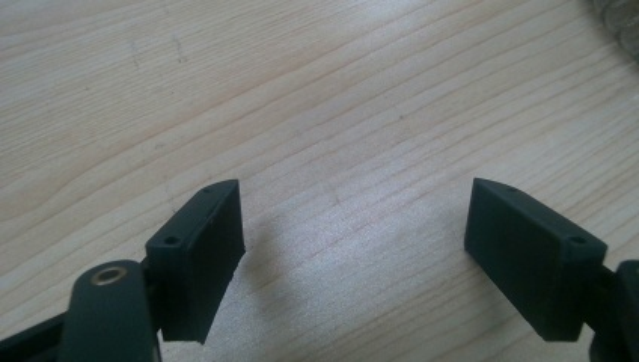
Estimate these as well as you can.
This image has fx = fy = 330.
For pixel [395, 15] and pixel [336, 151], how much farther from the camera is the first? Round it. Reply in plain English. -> 2 cm, approximately.
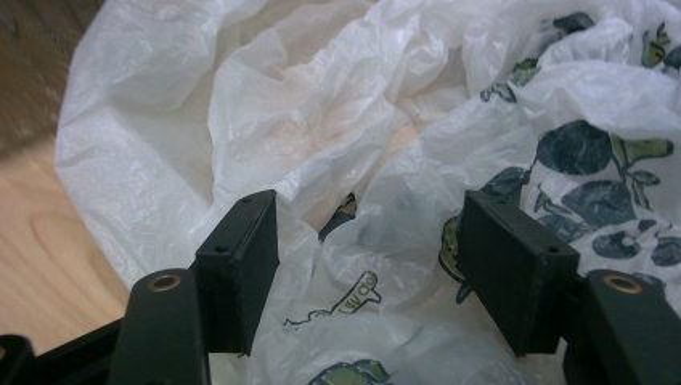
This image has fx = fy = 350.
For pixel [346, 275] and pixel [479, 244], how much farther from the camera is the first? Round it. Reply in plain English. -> 3 cm, approximately.
